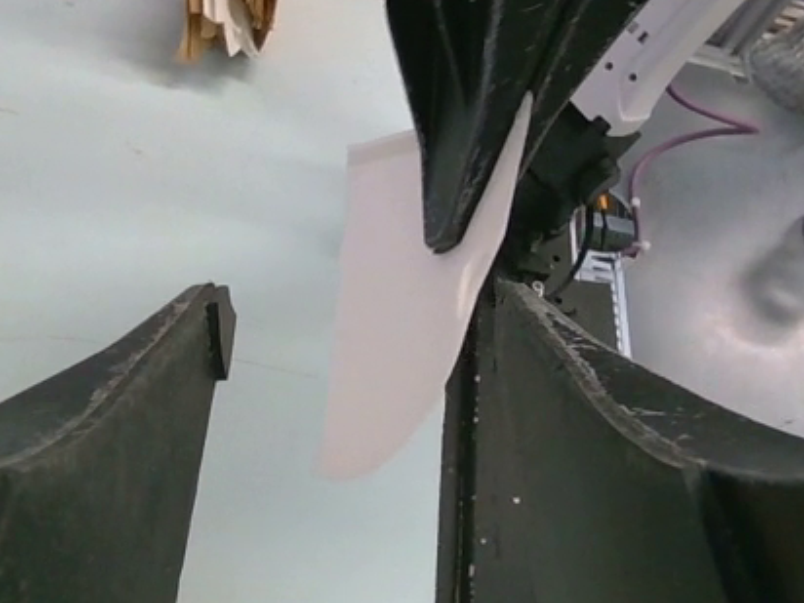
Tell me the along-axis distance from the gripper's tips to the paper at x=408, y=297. 41 mm.
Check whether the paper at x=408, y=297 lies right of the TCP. Yep.
